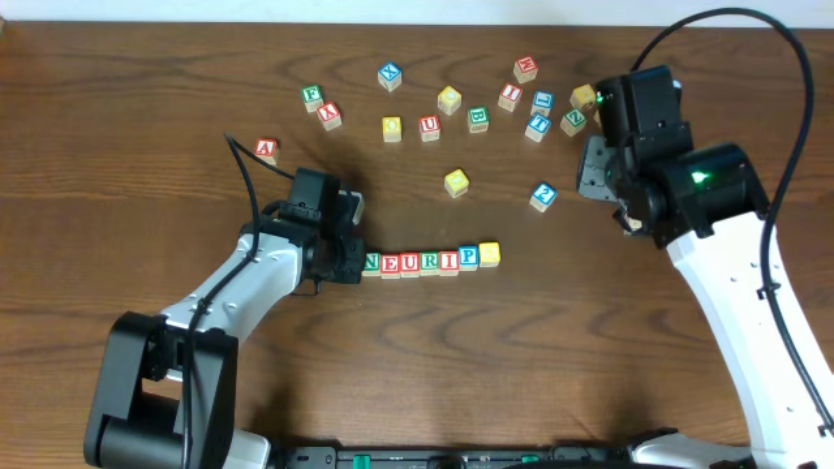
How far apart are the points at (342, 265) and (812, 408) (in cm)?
54.7
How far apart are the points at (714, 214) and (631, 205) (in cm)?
6.5
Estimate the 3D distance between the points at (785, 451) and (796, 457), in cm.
0.8
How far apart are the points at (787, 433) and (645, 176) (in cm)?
20.3
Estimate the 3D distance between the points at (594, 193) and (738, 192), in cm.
19.9
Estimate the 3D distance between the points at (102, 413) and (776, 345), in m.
0.484
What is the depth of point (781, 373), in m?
0.405
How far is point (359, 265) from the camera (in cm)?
80.1
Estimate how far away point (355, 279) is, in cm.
80.0
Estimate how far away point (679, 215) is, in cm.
43.9
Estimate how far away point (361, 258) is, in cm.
80.1
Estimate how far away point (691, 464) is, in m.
0.557
